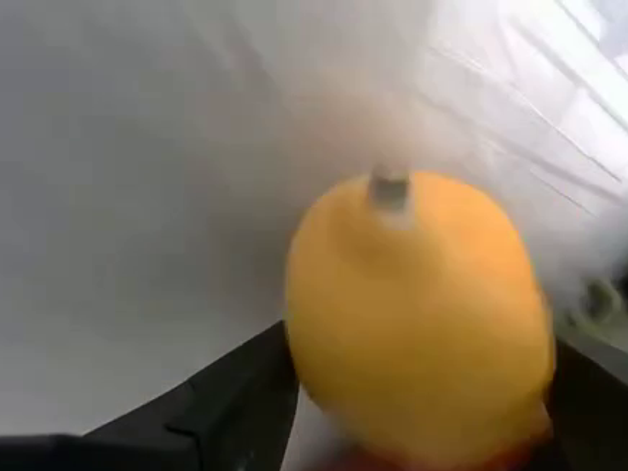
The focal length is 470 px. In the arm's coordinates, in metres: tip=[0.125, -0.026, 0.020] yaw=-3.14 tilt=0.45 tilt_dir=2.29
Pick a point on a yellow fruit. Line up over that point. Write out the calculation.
Yellow fruit: pixel (419, 317)
Where the gripper would land: (382, 271)
Error right in the image ≈ -0.008 m, after correcting for the viewing angle (in raw pixels, the point is right of the landing spot)
Error up in the image ≈ 0.028 m, after correcting for the viewing angle (in raw pixels, the point is below the landing spot)
Image right, in the arm's axes = (cos(yaw), sin(yaw)) = (cos(-3.14), sin(-3.14)) = (-1.000, -0.002)
Image up, in the arm's axes = (-sin(yaw), cos(yaw)) = (0.002, -1.000)
Move = error right × image right + error up × image up = -0.008 × (-1.000, -0.002) + 0.028 × (0.002, -1.000) = (0.008, -0.028) m
Target = tip + move = (0.125, -0.026) + (0.008, -0.028) = (0.133, -0.054) m
Length of the move = √(0.008² + (-0.028)²) = 0.029 m
Lined up to begin with (within 0.02 m)? 0.029 ≥ 0.02, so no
